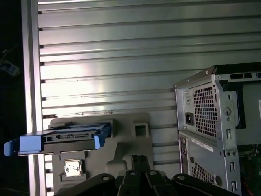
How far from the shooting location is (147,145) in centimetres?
35.3

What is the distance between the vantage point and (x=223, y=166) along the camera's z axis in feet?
0.629

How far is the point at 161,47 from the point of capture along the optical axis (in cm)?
36.7

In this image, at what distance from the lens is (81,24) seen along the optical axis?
0.365 meters

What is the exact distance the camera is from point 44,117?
0.358 metres

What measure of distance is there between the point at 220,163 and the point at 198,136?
0.260 feet

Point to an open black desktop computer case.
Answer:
(212, 122)

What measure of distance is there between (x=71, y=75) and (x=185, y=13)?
0.979 ft

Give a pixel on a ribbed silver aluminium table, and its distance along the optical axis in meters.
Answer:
(123, 53), 0.365 meters

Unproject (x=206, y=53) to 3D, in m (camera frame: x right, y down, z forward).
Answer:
(0.174, -0.106, 0.369)

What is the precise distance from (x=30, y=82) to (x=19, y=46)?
3.479 ft

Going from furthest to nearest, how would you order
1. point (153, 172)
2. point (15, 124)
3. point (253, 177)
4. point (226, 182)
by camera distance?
point (15, 124) > point (253, 177) > point (226, 182) > point (153, 172)

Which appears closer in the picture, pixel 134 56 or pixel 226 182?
pixel 226 182

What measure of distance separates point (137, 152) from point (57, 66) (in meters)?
0.261

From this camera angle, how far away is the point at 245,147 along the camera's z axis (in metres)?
0.336

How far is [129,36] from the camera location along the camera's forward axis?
0.367 metres

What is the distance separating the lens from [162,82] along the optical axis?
36.4cm

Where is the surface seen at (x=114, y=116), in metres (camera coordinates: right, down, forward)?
(-0.035, 0.035, 0.354)

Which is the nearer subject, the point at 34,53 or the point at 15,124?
the point at 34,53
